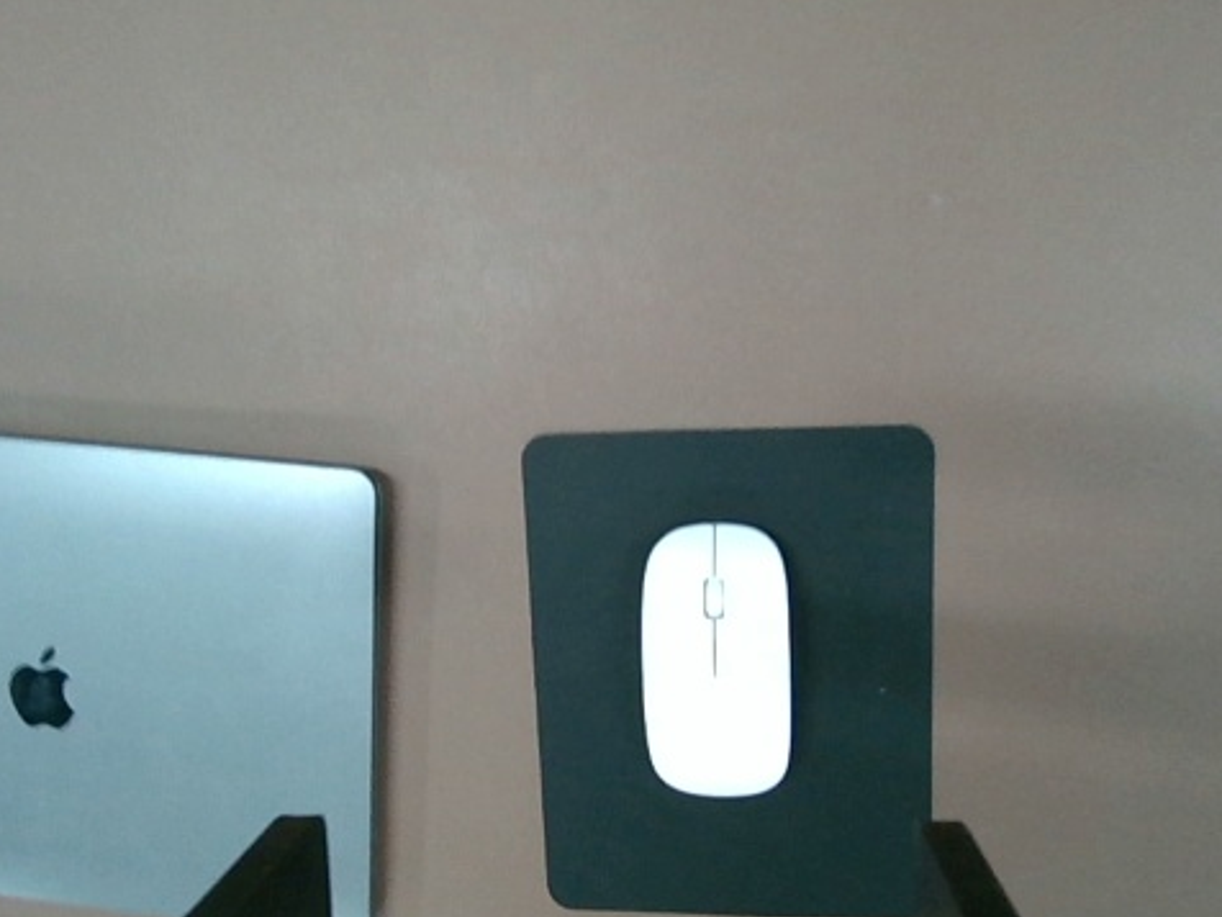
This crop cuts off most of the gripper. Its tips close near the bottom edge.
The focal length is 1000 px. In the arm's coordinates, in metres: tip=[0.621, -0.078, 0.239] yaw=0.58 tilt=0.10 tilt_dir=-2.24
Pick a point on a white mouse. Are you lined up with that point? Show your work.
White mouse: at (712, 586)
Going straight down, the gripper lands at: (713, 587)
Gap right in the image ≈ -0.001 m
Gap up in the image ≈ 0.001 m
Image right, in the arm's axes = (cos(yaw), sin(yaw)) = (cos(0.58), sin(0.58)) = (0.836, 0.548)
Image up, in the arm's axes = (-sin(yaw), cos(yaw)) = (-0.548, 0.836)
Move = gap right · image right + gap up · image up = -0.001 · (0.836, 0.548) + 0.001 · (-0.548, 0.836) = (-0.001, 0.000) m
New position = tip + move = (0.621, -0.078) + (-0.001, 0.000) = (0.620, -0.078) m
Distance to move = √((-0.001)² + 0.000²) = 0.001 m
Lined up (within 0.02 m)? 0.001 < 0.02, so yes
